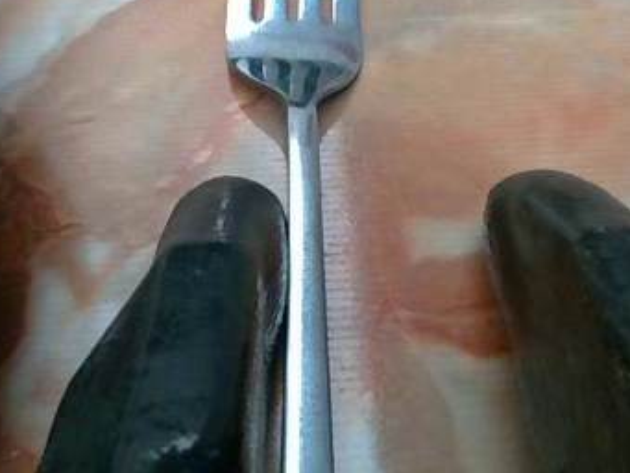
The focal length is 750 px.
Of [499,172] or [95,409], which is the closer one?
[95,409]

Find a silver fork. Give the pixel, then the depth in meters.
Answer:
[296, 135], 0.115 meters

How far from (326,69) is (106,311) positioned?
5.3cm

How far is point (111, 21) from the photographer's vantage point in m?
0.130

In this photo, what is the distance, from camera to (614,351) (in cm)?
6.7

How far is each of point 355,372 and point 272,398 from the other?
11 millimetres

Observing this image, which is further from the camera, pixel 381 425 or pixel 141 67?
pixel 141 67

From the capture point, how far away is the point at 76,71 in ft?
0.405

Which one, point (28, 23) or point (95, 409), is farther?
point (28, 23)

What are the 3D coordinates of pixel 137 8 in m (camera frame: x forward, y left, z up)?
(0.132, 0.033, 0.042)

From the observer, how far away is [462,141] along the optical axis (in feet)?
0.391

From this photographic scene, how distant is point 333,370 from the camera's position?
0.318ft

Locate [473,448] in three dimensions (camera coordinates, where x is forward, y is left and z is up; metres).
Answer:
(0.092, -0.019, -0.026)

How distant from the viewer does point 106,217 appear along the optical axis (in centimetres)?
10.8

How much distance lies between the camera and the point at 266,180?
0.113m

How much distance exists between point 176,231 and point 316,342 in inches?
0.90

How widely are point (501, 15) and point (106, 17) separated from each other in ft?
0.235

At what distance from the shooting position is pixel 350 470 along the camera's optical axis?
90 millimetres
